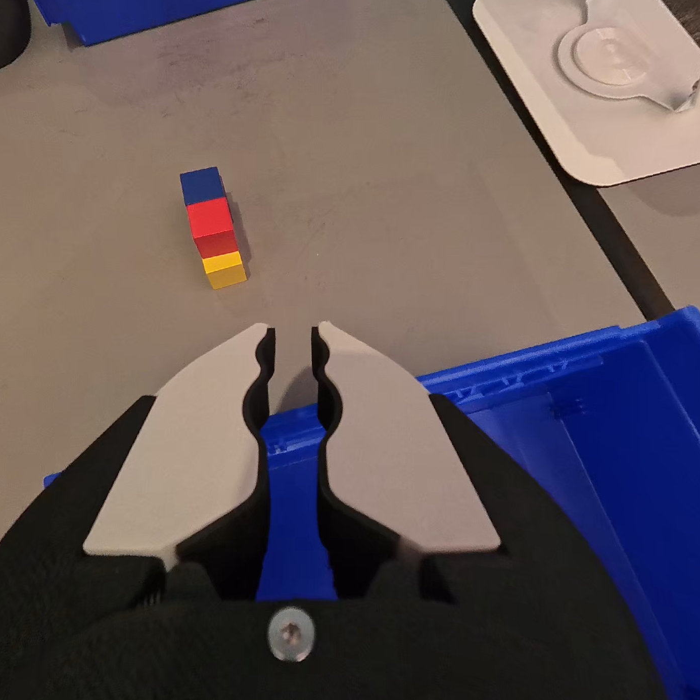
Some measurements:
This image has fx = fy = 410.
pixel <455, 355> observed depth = 288 mm
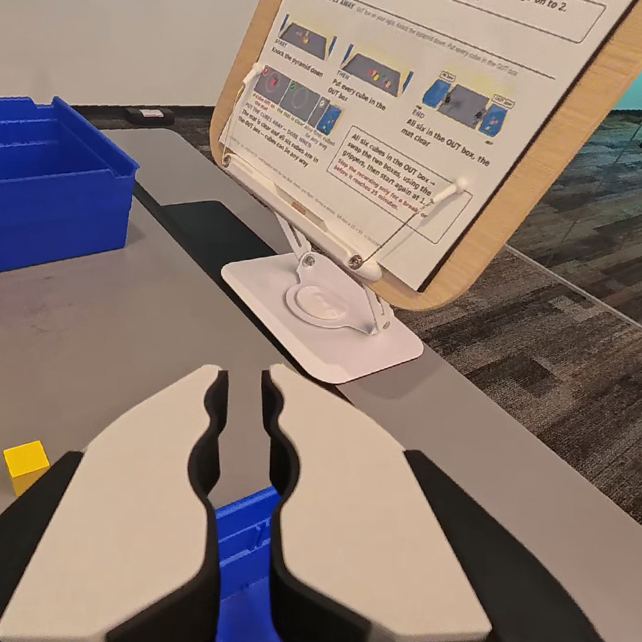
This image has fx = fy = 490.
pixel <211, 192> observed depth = 781 mm
